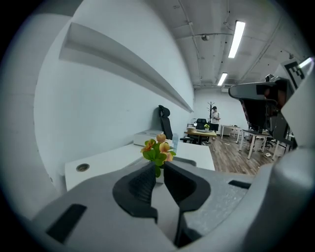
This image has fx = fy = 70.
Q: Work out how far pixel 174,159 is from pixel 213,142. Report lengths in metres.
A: 3.56 m
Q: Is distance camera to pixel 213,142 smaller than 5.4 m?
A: Yes
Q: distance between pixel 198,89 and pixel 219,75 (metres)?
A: 1.91 m
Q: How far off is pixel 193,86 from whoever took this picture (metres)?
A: 4.21 m
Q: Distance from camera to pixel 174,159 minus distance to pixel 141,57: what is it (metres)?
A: -0.12 m
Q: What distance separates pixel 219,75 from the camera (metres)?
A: 2.75 m
